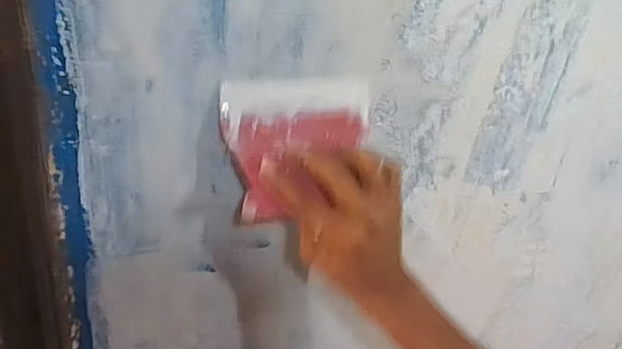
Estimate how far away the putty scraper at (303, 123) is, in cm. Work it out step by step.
Edges: (219, 125), (368, 125)
Physical size ~ 12.0 cm
Size in pixels = 368 - 219 = 149 px
Focal length ~ 500 px
Distance from the camera = focal length * physical size / size in pixels = 500 * 12.0 / 149 = 40.3 cm
